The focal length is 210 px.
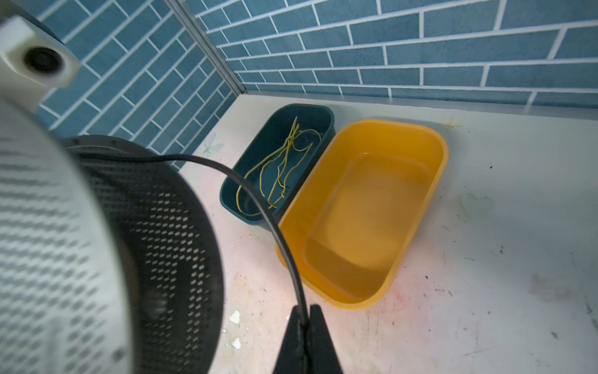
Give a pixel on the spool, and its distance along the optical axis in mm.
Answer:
[154,242], 131 mm

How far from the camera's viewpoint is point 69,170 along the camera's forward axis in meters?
0.07

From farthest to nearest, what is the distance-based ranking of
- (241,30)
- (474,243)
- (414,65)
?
(241,30) → (414,65) → (474,243)

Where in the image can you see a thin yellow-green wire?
(284, 155)

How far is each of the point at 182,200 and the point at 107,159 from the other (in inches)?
2.36

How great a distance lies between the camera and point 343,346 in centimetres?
26.1

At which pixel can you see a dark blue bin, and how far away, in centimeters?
(323, 111), 39.9 centimeters

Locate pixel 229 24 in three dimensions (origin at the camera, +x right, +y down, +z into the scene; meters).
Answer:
(-0.199, -0.424, 0.557)

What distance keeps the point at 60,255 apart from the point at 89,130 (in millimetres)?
682

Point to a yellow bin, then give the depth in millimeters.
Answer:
[365,211], 328 millimeters

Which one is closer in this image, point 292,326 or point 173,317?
point 292,326

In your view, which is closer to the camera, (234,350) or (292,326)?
(292,326)

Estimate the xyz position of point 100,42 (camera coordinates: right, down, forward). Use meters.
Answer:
(-0.492, -0.346, 0.509)

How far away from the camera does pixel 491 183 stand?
27.5 centimetres

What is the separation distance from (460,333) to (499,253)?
0.10m

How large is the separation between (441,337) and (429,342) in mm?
13

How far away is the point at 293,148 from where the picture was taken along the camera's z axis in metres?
0.47

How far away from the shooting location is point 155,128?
2.090 feet

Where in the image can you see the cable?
(259, 200)

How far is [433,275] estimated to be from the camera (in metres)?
0.26

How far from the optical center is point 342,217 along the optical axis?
0.34 meters

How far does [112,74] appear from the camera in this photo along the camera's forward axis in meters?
0.54
